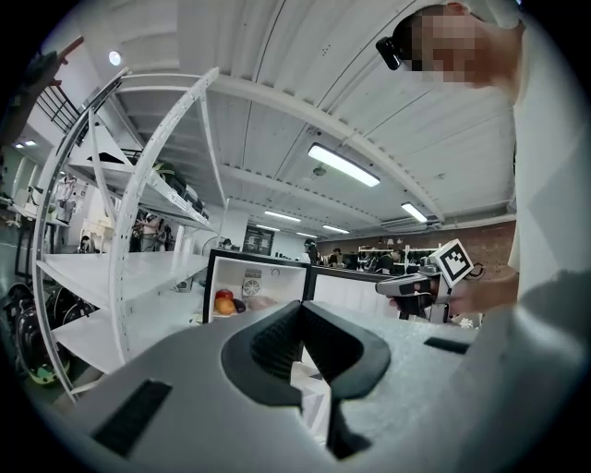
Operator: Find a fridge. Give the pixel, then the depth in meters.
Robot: column 251, row 276, 0.70 m
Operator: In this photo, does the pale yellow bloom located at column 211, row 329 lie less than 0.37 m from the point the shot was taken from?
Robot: Pale yellow bloom not visible.
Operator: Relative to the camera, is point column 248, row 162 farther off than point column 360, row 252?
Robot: No.
